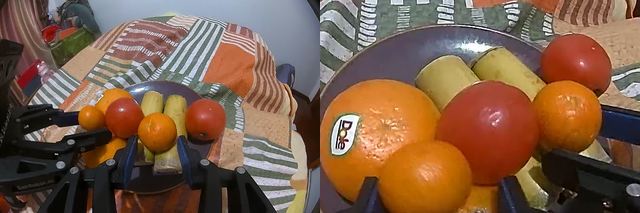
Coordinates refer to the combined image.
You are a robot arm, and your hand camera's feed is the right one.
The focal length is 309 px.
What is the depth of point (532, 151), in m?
0.134
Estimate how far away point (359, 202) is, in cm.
9.7
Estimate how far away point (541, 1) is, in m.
0.302
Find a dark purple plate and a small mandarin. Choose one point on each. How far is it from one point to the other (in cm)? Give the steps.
Dark purple plate: pixel (392, 49), depth ≈ 22.4 cm
Small mandarin: pixel (425, 182), depth ≈ 10.0 cm
Difference across the image ≈ 7.4 cm
Depth difference = 22.4 − 10.0 = 12.4 cm
Distance = √(difference across the image² + depth difference²) = √(7.4² + 12.4²) = 14.4 cm
